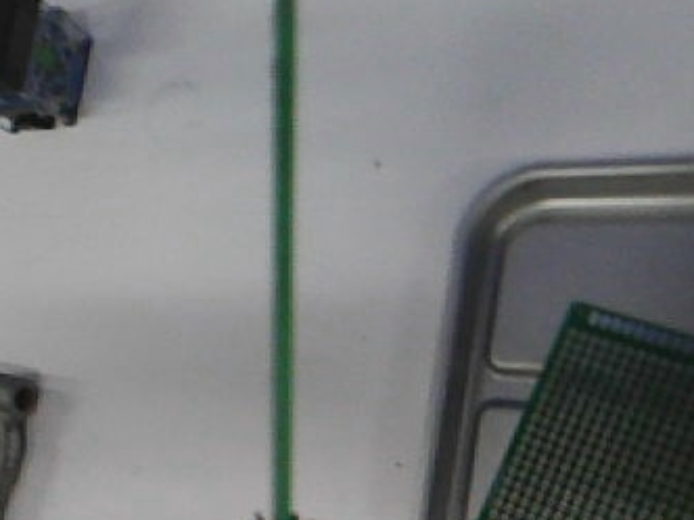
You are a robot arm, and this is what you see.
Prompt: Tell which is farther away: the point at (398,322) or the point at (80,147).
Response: The point at (80,147)

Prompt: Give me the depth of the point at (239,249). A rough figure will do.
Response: 11 inches

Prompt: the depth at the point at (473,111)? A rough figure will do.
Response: 10 inches

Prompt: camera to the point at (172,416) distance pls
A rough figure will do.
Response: 11 inches

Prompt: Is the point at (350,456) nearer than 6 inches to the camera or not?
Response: No

